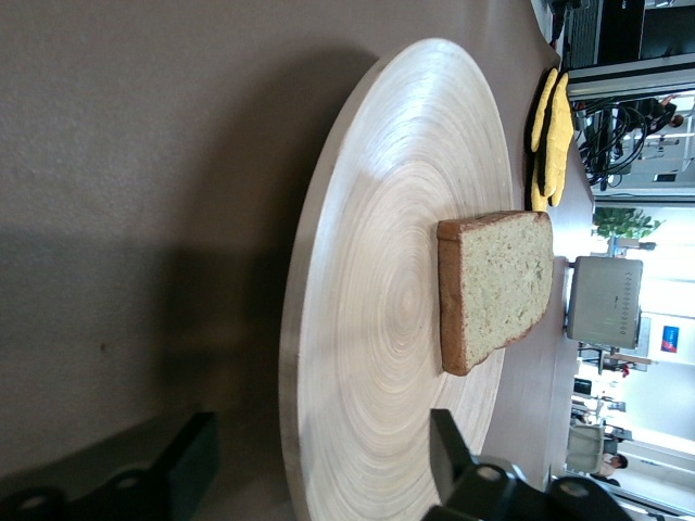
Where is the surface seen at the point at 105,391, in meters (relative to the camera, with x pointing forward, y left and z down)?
(0.123, 0.072, 0.037)

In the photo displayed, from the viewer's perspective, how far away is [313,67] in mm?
189

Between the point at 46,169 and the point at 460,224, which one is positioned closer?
the point at 46,169

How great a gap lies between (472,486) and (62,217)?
125 millimetres

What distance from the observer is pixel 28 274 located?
0.104 m

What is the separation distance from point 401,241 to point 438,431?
0.426ft

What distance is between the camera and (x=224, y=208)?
0.504 feet

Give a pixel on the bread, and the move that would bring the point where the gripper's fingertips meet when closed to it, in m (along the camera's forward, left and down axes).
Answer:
(495,289), offset (0.156, -0.121, -0.044)

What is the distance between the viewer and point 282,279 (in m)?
0.184

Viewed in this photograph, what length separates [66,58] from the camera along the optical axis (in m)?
0.107

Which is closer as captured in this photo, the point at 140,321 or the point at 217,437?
the point at 140,321

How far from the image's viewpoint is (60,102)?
106 mm

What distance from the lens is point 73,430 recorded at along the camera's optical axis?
116 millimetres

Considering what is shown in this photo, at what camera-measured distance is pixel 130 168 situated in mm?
123

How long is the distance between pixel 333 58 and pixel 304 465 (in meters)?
0.178

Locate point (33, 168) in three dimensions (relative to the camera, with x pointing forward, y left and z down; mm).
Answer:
(103, 78, -24)

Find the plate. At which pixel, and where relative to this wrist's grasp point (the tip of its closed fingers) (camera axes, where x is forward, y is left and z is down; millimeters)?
(358,326), offset (51, -14, -31)

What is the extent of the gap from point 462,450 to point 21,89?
149 millimetres

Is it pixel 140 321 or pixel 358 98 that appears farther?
pixel 358 98
